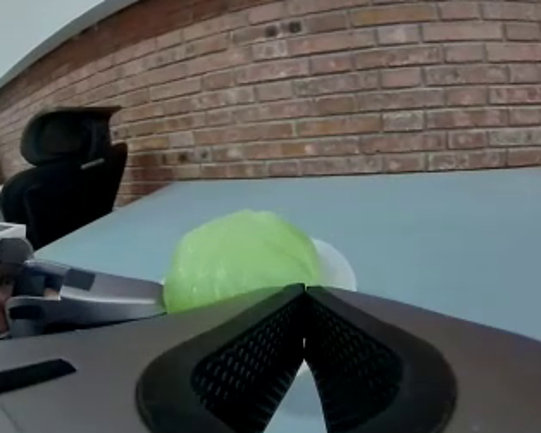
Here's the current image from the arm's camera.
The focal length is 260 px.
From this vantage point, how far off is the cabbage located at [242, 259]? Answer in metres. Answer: Roughly 0.132 metres.
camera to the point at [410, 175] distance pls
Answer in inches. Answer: Roughly 24.5 inches.
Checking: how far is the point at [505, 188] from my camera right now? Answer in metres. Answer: Roughly 0.440 metres.
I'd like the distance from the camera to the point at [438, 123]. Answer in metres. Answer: Roughly 0.557 metres.
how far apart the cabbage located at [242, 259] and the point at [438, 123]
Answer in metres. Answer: Roughly 0.667 metres.
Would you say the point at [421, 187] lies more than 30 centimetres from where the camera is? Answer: Yes.
